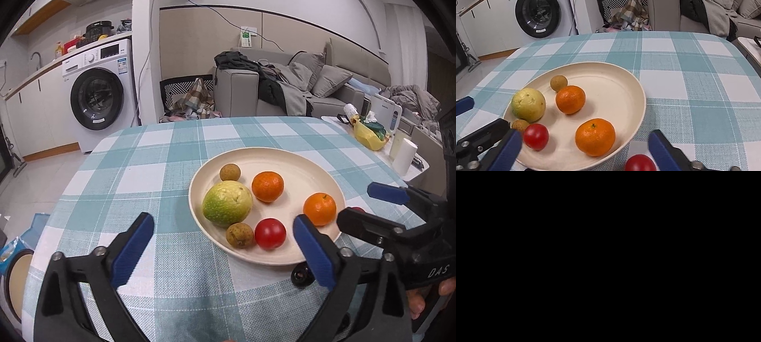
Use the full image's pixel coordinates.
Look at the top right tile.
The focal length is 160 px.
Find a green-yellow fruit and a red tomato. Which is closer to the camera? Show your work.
Green-yellow fruit: pixel (528, 104), depth ≈ 19.3 cm
Red tomato: pixel (536, 136), depth ≈ 16.7 cm
Compare the depths: 16.7 < 19.3
Closer to the camera: red tomato
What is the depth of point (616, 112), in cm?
20.0
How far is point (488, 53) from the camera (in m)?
1.868
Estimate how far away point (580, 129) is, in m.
0.155
